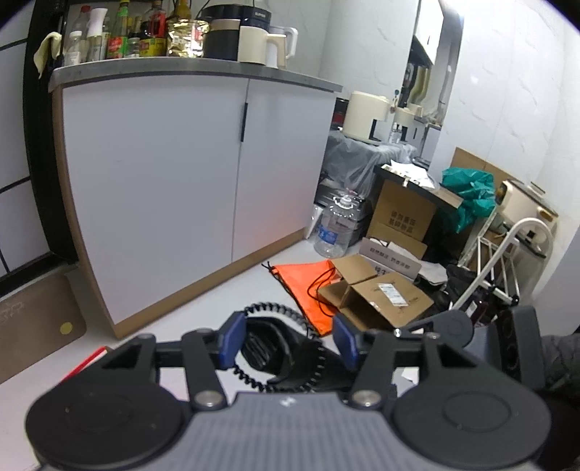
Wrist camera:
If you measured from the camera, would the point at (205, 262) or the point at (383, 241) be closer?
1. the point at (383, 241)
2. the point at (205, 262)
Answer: 2.
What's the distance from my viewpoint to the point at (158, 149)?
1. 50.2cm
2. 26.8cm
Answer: 1.
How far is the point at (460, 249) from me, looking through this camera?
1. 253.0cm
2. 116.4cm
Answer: 2.
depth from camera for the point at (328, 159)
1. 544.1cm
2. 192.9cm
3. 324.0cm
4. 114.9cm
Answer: 4.
